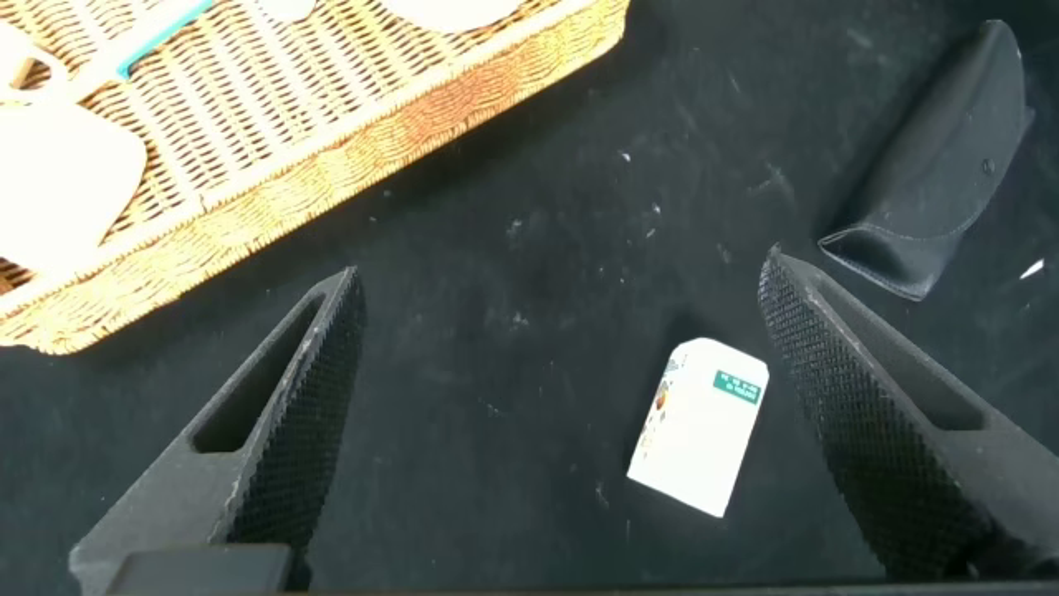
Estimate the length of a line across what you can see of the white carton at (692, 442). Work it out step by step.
Real size: about 7.8 cm
Edge pixels: (673, 498), (727, 347)
Size in the image = sqrt((727 - 673)^2 + (498 - 347)^2) = 160 px
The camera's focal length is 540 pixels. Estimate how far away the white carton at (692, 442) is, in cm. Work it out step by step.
Depth = focal length * real size / size in the image = 540 * 7.8 / 160 = 26.3 cm
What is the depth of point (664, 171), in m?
0.327
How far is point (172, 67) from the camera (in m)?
0.313
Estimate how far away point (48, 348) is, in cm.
27.7
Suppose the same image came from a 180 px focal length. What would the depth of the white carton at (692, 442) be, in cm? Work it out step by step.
Depth = focal length * real size / size in the image = 180 * 7.8 / 160 = 8.8 cm
